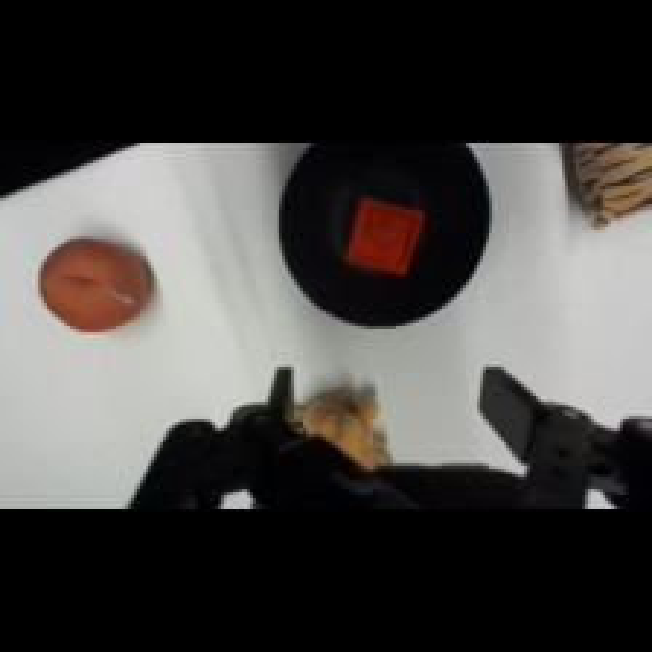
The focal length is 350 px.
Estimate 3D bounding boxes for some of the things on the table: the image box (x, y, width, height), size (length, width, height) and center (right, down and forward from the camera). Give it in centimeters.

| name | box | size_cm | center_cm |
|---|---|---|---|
| orange round plush toy | [41, 239, 107, 93] | [8.2, 7.4, 7.6] | [-21.7, -4.2, 35.0] |

